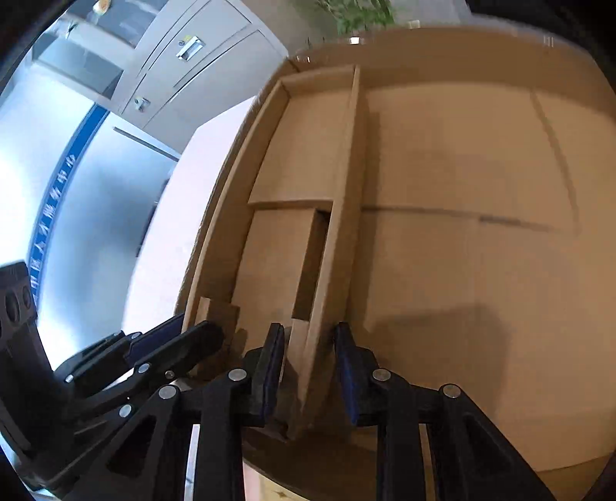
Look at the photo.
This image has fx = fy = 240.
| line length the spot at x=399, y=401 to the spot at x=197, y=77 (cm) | 87.7 |
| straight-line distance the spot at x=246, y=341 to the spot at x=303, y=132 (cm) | 17.9 |
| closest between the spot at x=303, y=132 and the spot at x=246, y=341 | spot at x=246, y=341 |
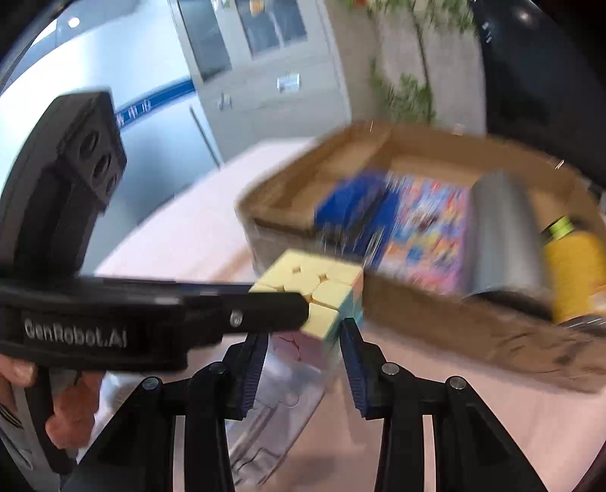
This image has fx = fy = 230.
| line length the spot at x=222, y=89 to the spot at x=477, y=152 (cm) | 108.4 |
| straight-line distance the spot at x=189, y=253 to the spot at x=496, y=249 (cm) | 38.5 |
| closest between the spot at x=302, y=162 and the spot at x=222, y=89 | spot at x=302, y=162 |
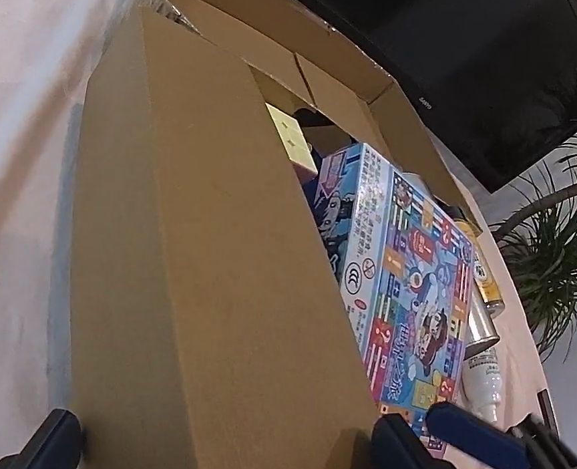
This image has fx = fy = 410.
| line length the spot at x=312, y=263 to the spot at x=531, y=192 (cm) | 171.9 |
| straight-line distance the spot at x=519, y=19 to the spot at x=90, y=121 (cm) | 120.2 |
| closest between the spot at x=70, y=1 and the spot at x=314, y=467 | spot at x=314, y=467 |
